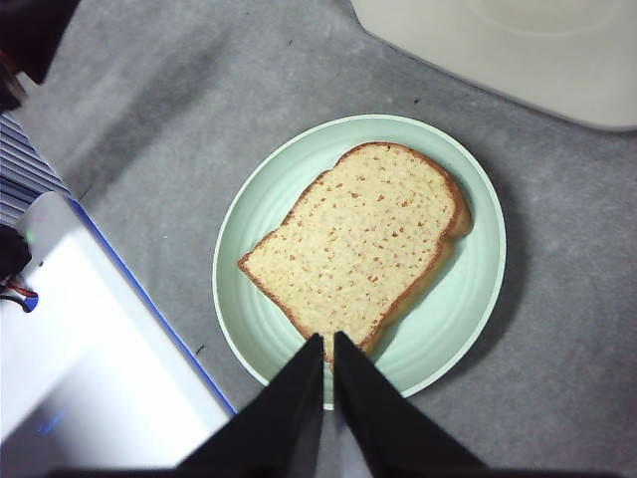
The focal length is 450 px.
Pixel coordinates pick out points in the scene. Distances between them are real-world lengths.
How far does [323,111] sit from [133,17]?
1.020 feet

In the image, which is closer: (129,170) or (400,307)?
(400,307)

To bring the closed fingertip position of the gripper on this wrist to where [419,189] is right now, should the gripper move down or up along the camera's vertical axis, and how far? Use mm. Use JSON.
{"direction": "up", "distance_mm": 60}

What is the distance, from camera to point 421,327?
0.279 m

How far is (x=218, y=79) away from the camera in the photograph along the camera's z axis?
435 millimetres

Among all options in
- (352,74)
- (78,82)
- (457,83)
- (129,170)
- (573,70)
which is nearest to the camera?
(573,70)

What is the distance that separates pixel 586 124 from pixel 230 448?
27.4 centimetres

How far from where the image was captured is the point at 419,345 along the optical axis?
276 millimetres

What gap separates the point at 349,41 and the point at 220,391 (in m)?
0.303

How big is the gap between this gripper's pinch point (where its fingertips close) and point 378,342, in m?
0.162

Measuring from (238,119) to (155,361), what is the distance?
218 millimetres

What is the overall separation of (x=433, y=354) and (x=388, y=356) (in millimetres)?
27

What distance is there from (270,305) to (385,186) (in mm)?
116

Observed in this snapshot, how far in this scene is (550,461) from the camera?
0.230 meters

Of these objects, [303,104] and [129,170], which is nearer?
[303,104]

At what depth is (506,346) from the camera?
0.853 ft

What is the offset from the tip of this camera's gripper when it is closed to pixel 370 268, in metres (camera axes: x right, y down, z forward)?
(0.027, -0.010, 0.161)

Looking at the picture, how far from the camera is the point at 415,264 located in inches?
10.68

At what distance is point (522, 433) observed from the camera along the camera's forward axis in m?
0.241

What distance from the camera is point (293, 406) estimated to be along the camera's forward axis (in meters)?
0.082

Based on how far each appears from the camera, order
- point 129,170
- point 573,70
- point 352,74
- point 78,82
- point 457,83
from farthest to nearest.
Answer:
point 78,82 > point 129,170 > point 352,74 > point 457,83 > point 573,70

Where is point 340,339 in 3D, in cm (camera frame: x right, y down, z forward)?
(0.4, 2.6, 11.4)

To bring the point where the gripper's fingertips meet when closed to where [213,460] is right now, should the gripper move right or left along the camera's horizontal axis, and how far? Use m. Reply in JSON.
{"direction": "left", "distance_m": 0.018}

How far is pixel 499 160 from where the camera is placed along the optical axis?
11.82 inches

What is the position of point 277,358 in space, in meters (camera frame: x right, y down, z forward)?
(-0.033, 0.081, 0.301)

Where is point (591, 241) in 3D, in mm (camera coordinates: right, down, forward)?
(154, 2, 262)
